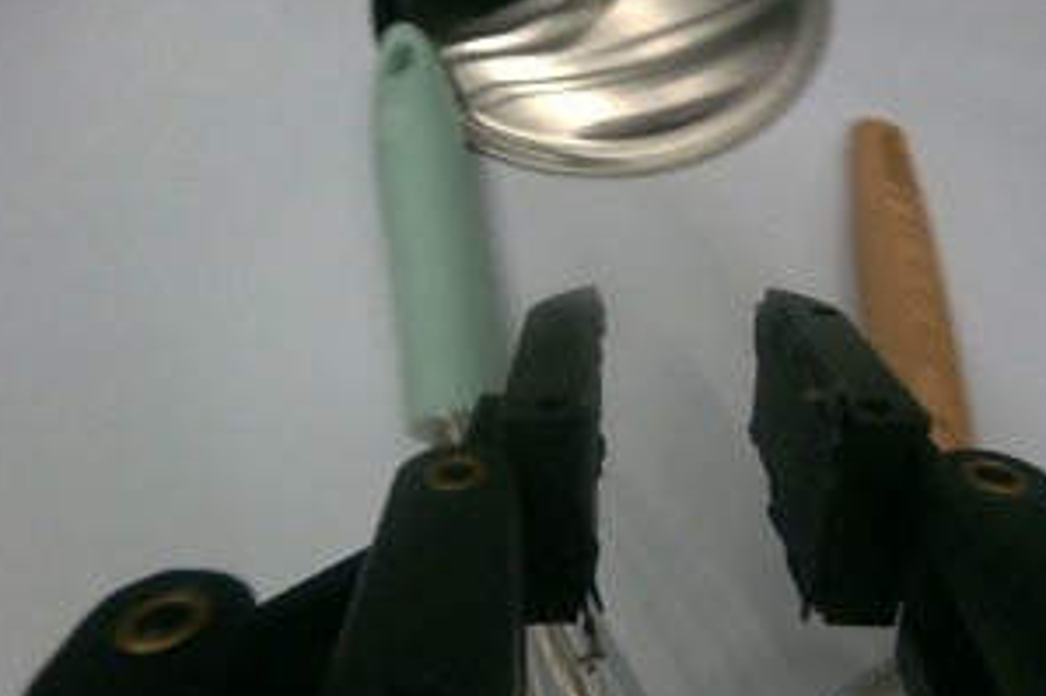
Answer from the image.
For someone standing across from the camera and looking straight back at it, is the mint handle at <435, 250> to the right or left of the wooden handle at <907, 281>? right
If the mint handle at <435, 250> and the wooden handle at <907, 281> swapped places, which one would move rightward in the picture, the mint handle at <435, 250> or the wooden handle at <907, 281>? the mint handle
